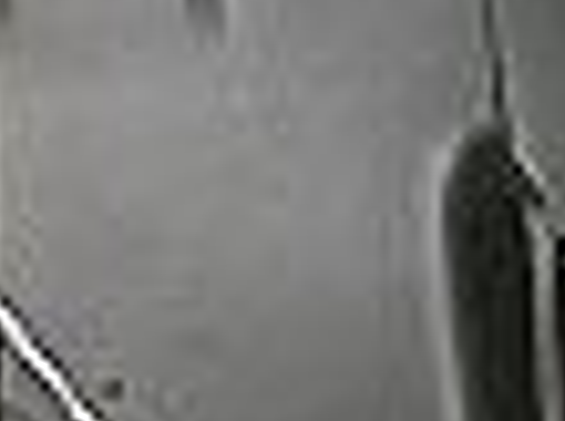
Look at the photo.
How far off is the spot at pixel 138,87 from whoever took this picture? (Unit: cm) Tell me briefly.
The estimated depth of the spot at pixel 138,87 from the camera is 42.9 cm.
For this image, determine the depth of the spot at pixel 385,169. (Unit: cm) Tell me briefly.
The spot at pixel 385,169 lies at roughly 42.3 cm from the camera.
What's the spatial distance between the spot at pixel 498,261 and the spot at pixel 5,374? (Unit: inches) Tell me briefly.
Straight-line distance, the spot at pixel 498,261 to the spot at pixel 5,374: 8.2 in.
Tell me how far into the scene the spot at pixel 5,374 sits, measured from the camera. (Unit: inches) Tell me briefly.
From the viewpoint of this photo, the spot at pixel 5,374 is 16.2 in away.
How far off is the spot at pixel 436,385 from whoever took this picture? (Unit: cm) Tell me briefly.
The distance from the camera to the spot at pixel 436,385 is 39.8 cm.
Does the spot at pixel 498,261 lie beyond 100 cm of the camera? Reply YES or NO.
NO.
